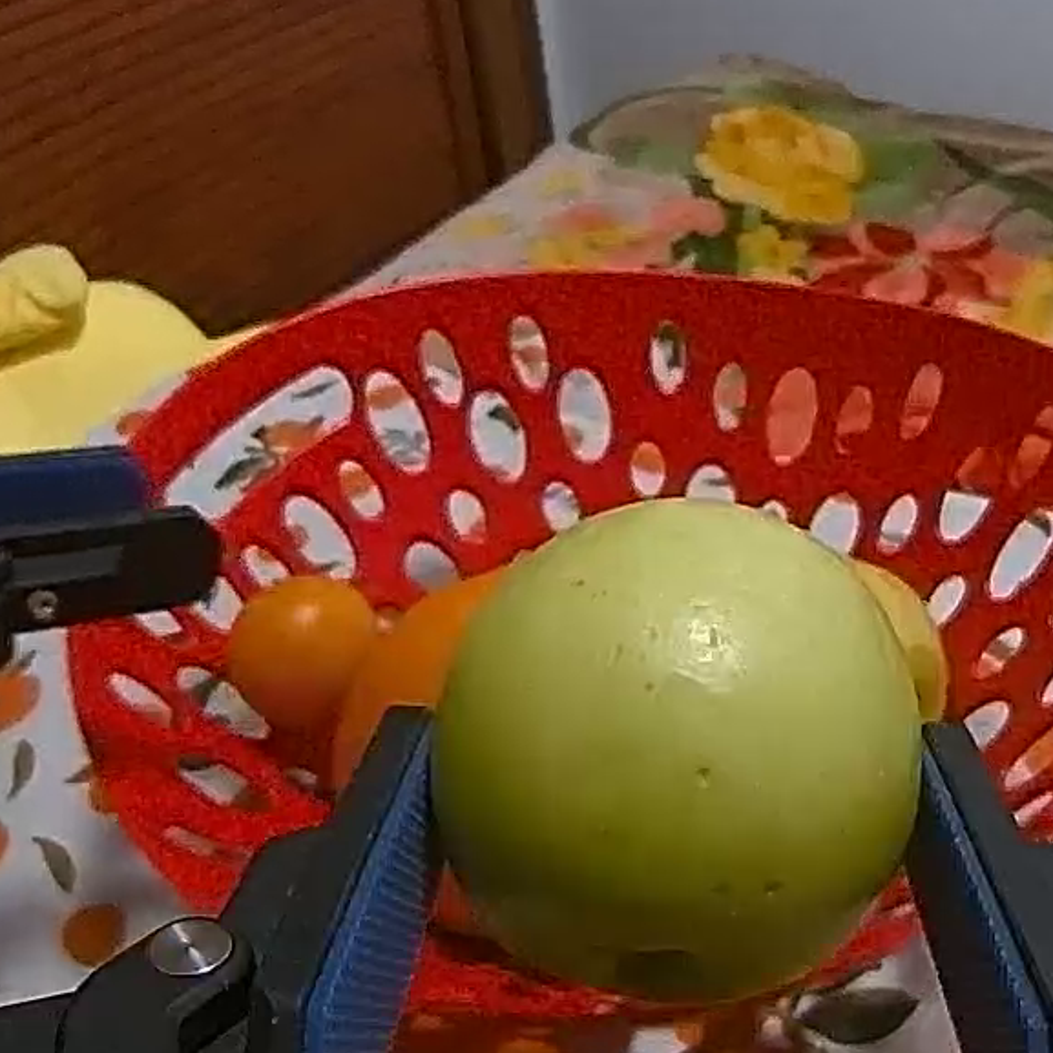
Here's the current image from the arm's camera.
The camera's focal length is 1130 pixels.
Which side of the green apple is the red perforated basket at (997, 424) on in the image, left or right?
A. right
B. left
A.
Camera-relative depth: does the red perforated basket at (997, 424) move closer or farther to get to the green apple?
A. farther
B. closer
B.
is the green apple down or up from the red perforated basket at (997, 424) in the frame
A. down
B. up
A.
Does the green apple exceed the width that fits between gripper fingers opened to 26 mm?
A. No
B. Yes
B.
